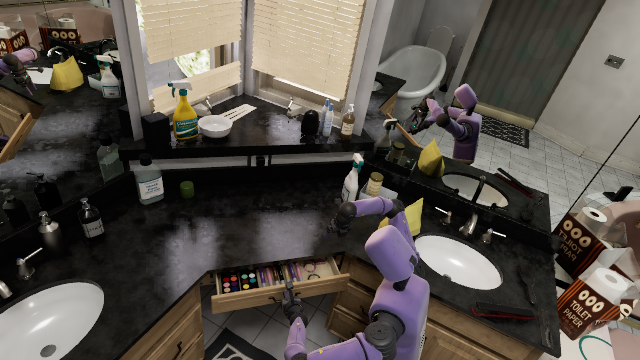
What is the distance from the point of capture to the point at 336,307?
1.80m

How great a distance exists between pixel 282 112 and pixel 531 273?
1460 millimetres

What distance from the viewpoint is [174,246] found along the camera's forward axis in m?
1.41

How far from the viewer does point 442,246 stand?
1756 mm

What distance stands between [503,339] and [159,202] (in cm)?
156.5

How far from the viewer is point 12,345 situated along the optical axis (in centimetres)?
114.0

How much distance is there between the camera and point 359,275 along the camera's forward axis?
1.61 meters

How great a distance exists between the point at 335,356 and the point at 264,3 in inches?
63.72

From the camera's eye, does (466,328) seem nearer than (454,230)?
Yes

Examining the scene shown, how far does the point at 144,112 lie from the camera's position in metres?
1.52

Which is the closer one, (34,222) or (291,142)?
(34,222)

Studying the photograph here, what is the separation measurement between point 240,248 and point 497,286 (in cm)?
113.0

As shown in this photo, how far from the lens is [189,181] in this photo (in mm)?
1647

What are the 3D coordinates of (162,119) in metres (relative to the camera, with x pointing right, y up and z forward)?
(-0.669, 0.257, 1.499)

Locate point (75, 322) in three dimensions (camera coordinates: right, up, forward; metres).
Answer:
(-0.856, -0.499, 1.237)

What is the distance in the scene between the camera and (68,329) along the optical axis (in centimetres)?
121.8

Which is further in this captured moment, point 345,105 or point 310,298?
point 310,298

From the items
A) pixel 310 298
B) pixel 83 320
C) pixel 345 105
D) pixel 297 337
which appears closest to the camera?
pixel 297 337

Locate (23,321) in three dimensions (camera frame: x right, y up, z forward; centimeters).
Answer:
(-98.9, -47.2, 117.7)

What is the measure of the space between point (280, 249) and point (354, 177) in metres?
0.51

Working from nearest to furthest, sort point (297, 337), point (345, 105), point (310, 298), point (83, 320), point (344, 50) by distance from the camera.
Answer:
1. point (297, 337)
2. point (83, 320)
3. point (344, 50)
4. point (345, 105)
5. point (310, 298)

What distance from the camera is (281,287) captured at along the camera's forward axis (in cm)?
138.2

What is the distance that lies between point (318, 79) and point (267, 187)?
0.62m
